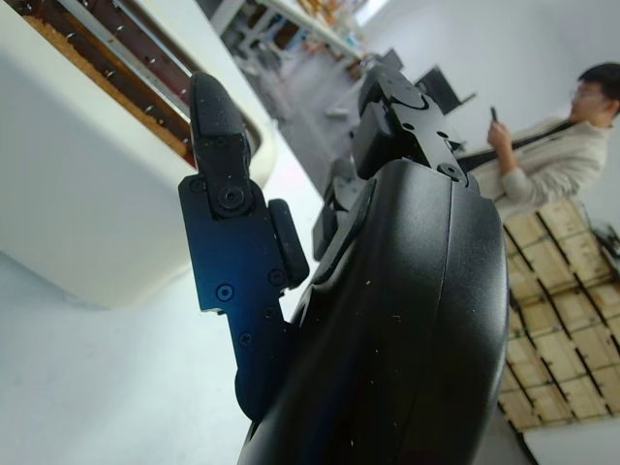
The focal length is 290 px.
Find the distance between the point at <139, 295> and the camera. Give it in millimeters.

215 mm

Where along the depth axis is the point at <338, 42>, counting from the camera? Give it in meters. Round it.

1.95 m

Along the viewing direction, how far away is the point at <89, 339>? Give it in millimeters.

206 mm

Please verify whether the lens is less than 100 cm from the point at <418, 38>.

no

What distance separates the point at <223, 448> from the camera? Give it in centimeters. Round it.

25 cm

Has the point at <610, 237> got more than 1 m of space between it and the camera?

yes

